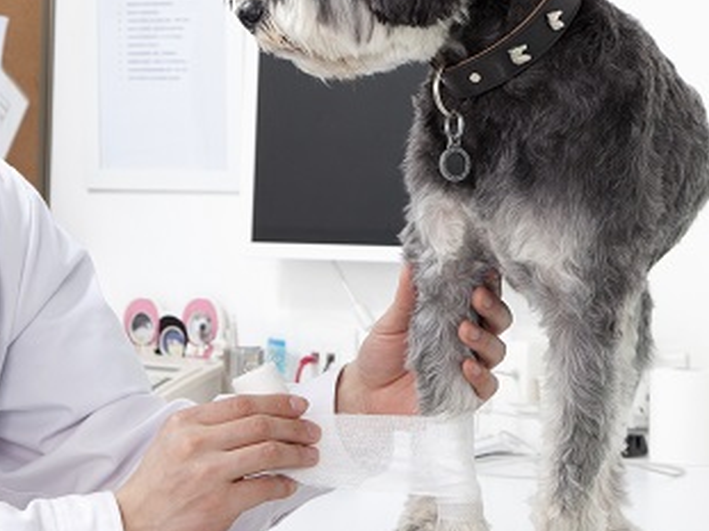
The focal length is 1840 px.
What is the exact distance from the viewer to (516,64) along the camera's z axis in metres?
1.40

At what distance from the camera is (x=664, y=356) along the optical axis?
2568 mm

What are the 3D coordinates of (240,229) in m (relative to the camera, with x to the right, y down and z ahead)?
(-0.19, -0.06, 3.06)

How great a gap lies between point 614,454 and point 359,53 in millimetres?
408

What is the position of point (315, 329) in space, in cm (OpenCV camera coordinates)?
(-6, 10, 295)

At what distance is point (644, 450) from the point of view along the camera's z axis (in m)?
2.52

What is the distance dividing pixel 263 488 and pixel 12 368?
355mm

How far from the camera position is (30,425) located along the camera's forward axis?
1753 mm

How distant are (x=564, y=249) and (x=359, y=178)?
4.58 feet

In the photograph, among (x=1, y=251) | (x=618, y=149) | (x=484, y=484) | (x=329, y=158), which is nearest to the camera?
(x=618, y=149)

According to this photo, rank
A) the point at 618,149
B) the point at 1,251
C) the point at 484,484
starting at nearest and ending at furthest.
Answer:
the point at 618,149
the point at 1,251
the point at 484,484

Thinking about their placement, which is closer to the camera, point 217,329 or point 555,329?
point 555,329

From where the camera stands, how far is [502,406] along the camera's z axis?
8.50 feet

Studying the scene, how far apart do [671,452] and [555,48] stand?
1.16 meters

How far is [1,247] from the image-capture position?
1.75m

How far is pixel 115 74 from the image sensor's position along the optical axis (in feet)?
10.5

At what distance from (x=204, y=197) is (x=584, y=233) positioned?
177cm

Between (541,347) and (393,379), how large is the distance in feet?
2.93

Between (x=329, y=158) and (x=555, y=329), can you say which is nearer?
(x=555, y=329)

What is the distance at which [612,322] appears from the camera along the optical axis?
1.42m

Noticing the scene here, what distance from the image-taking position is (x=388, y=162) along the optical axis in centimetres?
273

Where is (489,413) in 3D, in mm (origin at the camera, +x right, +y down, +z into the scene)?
(189, 208, 2581)
